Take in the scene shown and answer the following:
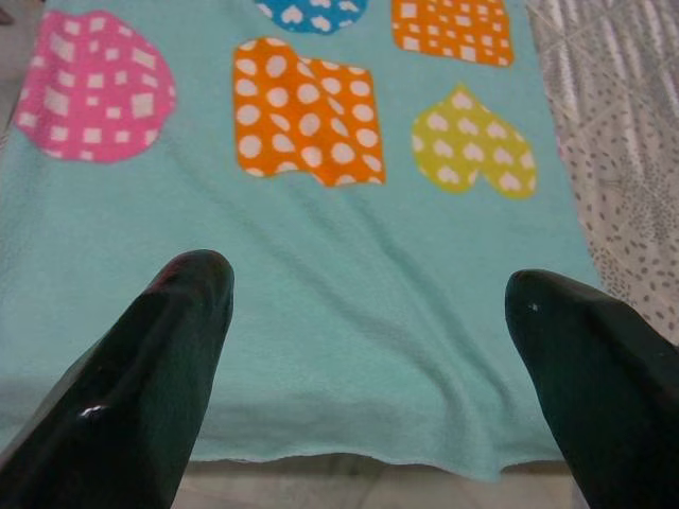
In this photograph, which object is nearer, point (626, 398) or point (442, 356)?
point (626, 398)

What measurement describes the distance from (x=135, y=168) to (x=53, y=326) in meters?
0.12

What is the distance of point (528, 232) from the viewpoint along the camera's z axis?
380 mm

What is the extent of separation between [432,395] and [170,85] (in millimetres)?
317

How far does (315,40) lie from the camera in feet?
1.33

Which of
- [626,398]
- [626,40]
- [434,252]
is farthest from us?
[626,40]

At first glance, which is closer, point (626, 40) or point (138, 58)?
point (138, 58)

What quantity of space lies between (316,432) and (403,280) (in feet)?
0.41

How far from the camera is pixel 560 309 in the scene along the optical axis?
8.1 cm

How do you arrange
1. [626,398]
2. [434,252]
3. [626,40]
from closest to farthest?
[626,398] → [434,252] → [626,40]

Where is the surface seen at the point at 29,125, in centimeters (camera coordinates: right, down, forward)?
(-22.5, -9.1, 30.6)

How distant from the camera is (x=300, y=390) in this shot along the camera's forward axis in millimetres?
283

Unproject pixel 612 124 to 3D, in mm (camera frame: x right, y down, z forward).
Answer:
(295, -141, 469)

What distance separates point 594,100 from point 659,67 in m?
0.13

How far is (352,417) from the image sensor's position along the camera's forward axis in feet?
0.96

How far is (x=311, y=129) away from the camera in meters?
0.36

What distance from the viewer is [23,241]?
281 millimetres

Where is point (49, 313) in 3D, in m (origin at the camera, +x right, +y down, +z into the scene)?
(-0.186, 0.038, 0.269)

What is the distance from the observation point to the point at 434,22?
1.484 ft

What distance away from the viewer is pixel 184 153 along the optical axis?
33.1 cm

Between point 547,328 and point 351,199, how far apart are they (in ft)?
0.89

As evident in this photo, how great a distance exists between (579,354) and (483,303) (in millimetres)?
272

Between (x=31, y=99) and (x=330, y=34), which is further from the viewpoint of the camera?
(x=330, y=34)
